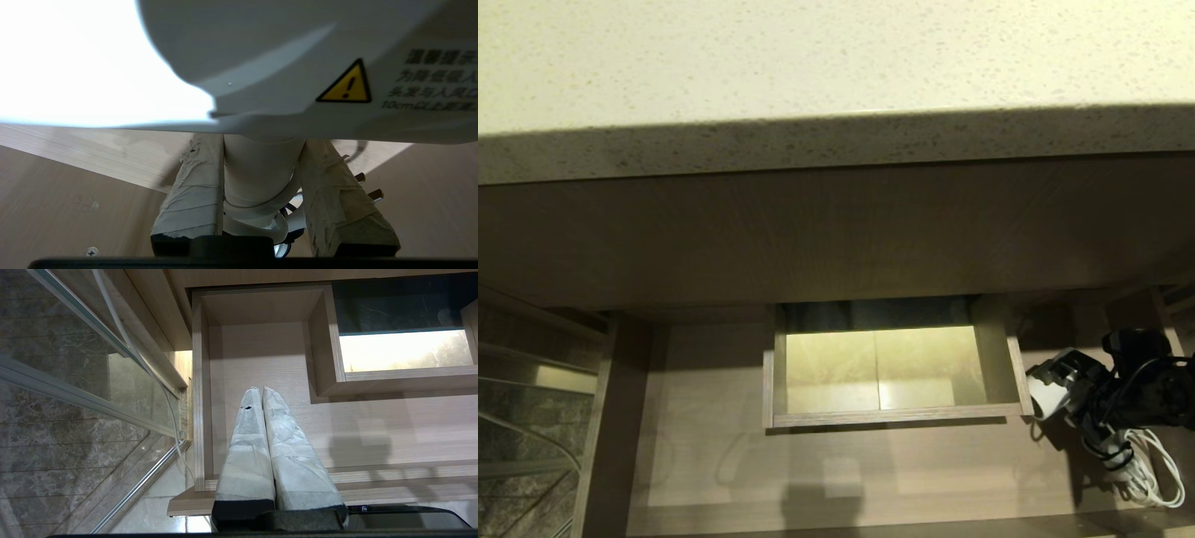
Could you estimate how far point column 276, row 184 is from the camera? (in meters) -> 0.12 metres.
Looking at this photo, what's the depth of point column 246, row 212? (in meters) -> 0.14 metres.
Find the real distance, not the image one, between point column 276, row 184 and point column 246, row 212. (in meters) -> 0.03 metres.
